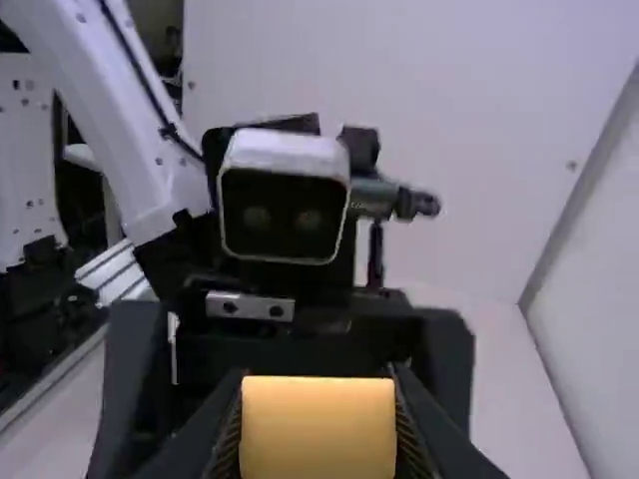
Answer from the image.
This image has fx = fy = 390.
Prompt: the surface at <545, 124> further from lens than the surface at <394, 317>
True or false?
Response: True.

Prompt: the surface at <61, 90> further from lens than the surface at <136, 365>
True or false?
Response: True.

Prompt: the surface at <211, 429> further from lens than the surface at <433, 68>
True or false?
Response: False.

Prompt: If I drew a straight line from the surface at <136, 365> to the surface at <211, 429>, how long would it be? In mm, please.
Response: About 70 millimeters.

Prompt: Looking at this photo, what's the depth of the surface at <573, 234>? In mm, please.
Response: About 735 millimeters.

